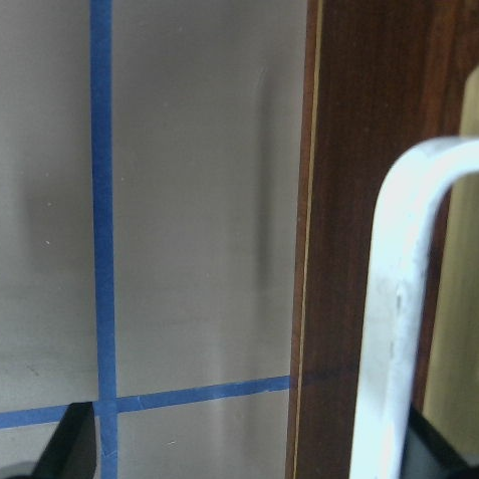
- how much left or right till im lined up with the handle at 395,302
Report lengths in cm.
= right 4.4
